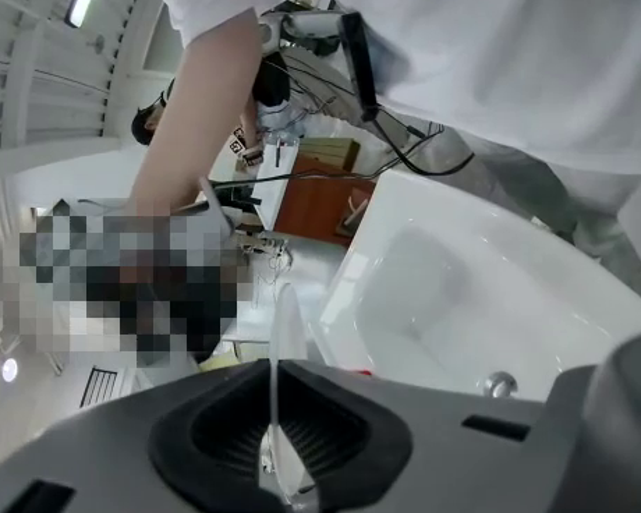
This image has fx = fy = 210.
Q: Please report the distance between the lens and point column 312, row 172. Answer in a sentence.
A: Point column 312, row 172 sits about 99 cm away.
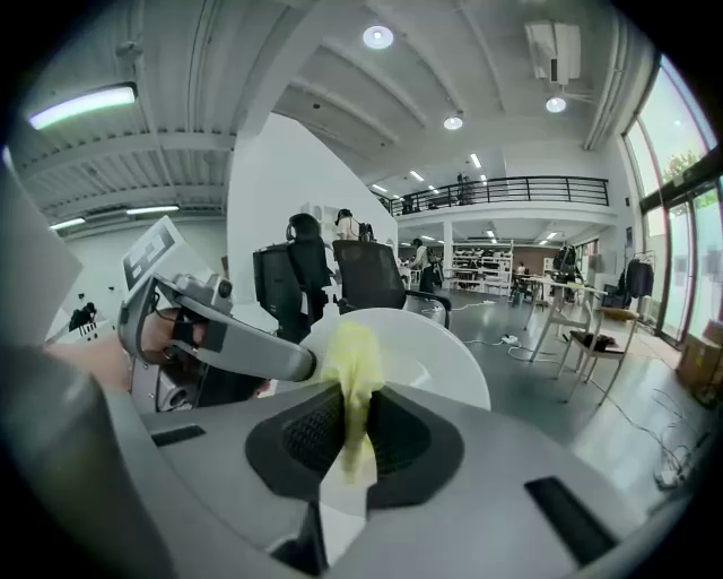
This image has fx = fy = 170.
Q: Please report the distance between the lens and the yellow cloth at column 351, row 380. Answer in a sentence.
A: The yellow cloth at column 351, row 380 sits about 9 cm away.
